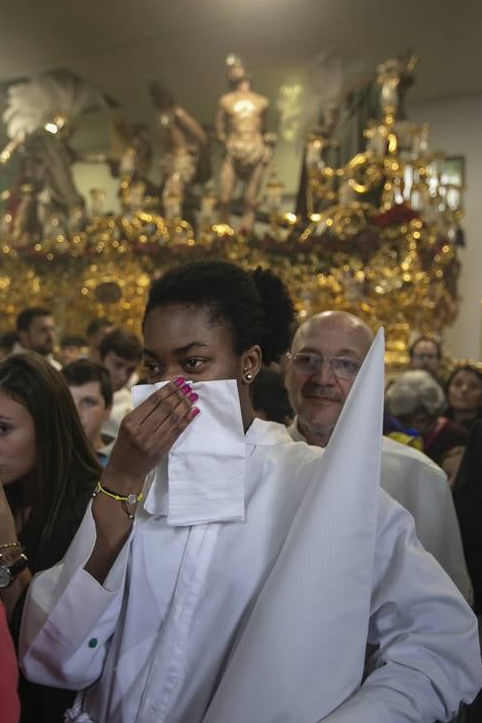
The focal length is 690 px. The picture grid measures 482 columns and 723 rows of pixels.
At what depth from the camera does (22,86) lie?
1224cm

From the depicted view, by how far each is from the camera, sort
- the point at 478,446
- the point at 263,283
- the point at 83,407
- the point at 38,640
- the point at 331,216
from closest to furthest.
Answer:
the point at 38,640 → the point at 263,283 → the point at 478,446 → the point at 83,407 → the point at 331,216

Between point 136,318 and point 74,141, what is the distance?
24.9 ft

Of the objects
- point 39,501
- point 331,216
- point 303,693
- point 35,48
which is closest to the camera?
point 303,693

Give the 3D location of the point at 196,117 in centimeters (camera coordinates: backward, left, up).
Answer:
(-1402, 91, 495)

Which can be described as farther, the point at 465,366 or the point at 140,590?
the point at 465,366

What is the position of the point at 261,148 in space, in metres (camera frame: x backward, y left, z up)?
(-10.11, -0.29, 3.10)

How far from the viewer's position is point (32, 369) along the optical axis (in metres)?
2.20

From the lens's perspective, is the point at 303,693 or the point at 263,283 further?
the point at 263,283

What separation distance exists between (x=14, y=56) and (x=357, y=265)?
747 centimetres

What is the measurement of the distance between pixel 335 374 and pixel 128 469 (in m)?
1.20

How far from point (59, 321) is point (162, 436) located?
9127mm

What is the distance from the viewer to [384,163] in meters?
8.03

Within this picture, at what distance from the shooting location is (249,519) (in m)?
1.36

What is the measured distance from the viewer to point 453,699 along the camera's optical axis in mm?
1208

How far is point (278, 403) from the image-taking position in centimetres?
305

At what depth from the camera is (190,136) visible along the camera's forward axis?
445 inches

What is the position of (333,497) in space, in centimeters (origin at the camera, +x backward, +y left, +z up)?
(-116, -15, -23)

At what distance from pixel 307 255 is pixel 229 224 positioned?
2012mm

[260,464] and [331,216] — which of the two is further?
[331,216]

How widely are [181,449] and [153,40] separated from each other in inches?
447

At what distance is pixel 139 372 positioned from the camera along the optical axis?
620cm

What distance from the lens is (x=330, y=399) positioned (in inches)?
93.2
